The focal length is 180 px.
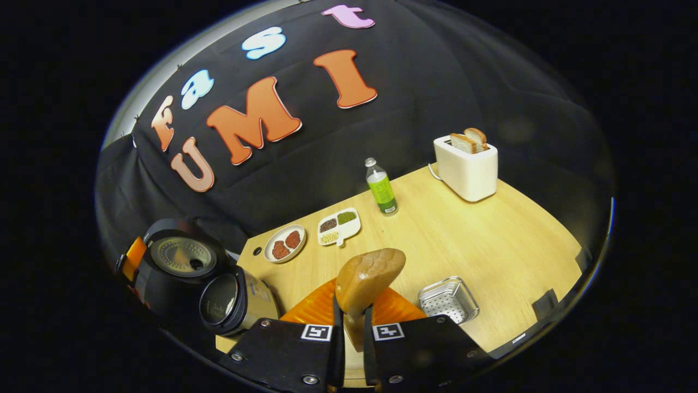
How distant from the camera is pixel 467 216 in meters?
0.412

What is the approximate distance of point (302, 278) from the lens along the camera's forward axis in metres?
0.486

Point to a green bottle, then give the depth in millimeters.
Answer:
(381, 188), 511 millimeters

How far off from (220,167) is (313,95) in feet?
1.818

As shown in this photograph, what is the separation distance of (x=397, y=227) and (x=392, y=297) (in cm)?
42.7

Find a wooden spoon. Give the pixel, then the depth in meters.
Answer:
(369, 279), 0.082 meters

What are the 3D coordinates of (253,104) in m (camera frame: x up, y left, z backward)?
(0.425, 0.377, -0.511)

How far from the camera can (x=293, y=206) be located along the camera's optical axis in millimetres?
833

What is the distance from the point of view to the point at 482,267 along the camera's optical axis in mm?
273

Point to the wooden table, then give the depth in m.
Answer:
[491,245], 0.302 m

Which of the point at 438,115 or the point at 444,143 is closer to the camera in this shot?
the point at 444,143

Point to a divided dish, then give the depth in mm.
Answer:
(339, 225), 624 mm

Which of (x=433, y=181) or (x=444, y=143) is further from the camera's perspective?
(x=433, y=181)

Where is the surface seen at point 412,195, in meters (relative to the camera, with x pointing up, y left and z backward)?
(0.022, -0.229, -0.615)

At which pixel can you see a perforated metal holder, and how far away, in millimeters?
(448,299), 249 millimeters

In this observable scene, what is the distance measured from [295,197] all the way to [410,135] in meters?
0.615

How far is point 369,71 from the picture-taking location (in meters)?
0.511

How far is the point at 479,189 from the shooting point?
0.400m

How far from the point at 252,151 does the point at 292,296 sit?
2.119ft

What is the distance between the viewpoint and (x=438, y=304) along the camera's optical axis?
250 millimetres

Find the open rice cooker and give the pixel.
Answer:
(218, 300)

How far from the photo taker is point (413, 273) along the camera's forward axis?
356 mm
